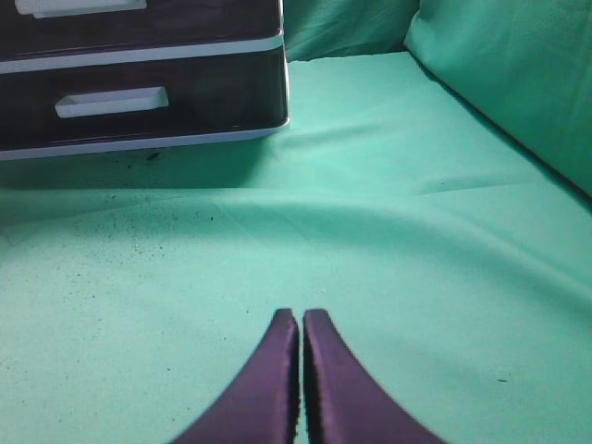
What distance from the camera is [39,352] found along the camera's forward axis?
8.91 inches

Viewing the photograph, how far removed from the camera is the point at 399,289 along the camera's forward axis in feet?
0.770

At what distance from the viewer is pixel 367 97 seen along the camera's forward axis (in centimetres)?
39.9

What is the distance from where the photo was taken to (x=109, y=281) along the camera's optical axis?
259 millimetres

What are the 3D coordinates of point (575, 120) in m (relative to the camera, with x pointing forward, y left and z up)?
(0.270, -0.164, 0.050)

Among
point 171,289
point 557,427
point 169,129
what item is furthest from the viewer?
point 169,129

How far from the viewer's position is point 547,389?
188 mm

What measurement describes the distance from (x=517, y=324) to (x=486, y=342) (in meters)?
0.019

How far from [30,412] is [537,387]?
0.718ft

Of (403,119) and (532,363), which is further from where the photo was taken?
(403,119)

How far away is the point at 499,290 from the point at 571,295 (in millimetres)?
33

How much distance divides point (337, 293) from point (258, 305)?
0.135 feet

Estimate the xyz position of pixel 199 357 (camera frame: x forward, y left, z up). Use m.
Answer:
(0.216, 0.047, -0.072)

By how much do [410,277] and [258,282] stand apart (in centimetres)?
8.1

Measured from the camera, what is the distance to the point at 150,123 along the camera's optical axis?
34.0 centimetres

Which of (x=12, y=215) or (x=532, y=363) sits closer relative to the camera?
(x=532, y=363)

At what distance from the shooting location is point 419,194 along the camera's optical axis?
0.290 m

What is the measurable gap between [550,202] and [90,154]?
334mm

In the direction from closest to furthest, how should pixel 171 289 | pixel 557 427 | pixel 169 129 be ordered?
1. pixel 557 427
2. pixel 171 289
3. pixel 169 129

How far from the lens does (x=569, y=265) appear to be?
0.774 ft

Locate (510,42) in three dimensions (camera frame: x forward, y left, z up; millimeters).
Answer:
(317, -147, 113)

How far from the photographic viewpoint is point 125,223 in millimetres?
297

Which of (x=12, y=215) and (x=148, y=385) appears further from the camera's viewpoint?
(x=12, y=215)
